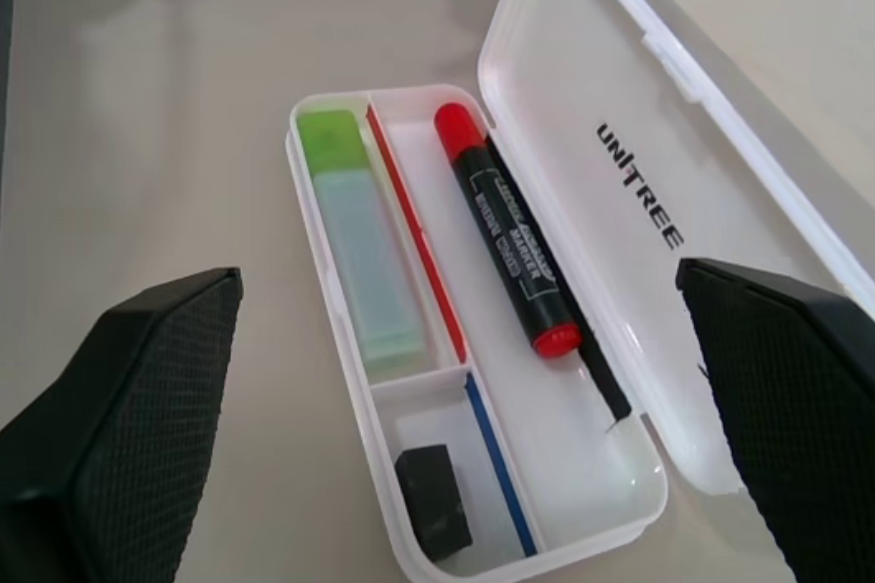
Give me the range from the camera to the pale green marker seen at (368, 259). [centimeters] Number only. 24.8
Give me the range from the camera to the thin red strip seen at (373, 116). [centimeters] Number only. 28.7
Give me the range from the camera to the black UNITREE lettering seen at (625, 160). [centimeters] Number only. 22.2
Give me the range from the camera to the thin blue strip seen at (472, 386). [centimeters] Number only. 22.4
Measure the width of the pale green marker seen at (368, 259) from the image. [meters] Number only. 0.026
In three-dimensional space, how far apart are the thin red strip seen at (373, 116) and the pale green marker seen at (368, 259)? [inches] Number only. 2.9
